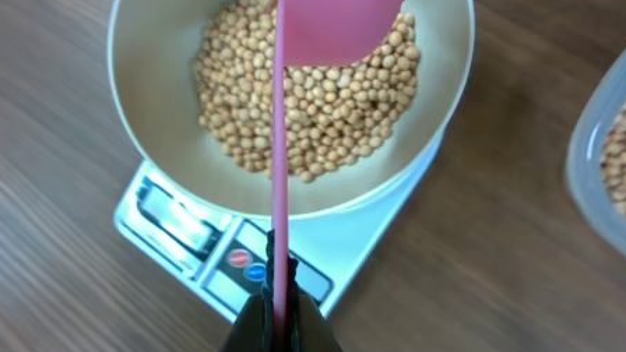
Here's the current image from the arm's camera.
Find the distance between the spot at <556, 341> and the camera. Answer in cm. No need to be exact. 27 cm
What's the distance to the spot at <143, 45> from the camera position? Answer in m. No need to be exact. 0.23 m
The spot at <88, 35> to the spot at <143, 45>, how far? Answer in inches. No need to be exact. 5 in
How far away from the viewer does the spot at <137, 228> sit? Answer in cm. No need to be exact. 30 cm
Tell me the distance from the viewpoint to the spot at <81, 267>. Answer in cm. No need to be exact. 32 cm
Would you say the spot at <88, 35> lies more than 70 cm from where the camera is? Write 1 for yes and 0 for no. 0
